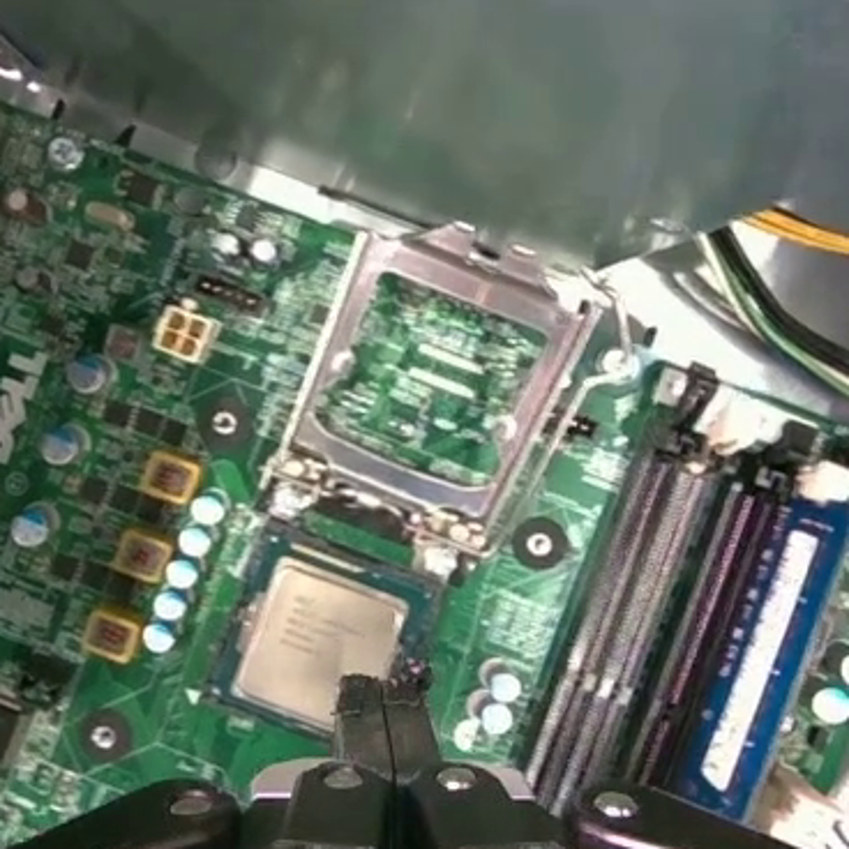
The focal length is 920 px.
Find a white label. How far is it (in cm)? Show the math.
Pixel: (720, 764)
Opposite edges: (713, 782), (807, 534)
Size in pixels = √((807 - 713)² + (782 - 534)²) = 265 px
Physical size ≈ 5.3 cm
Depth = focal length × physical size / size in pixels = 920 × 5.3 / 265 = 18.4 cm
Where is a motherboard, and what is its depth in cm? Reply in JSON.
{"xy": [218, 453], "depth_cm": 20.5}
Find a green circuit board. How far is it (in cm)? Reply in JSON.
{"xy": [38, 372], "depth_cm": 20.6}
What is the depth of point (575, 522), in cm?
20.4
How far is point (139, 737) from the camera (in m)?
0.204
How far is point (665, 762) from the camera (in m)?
0.196
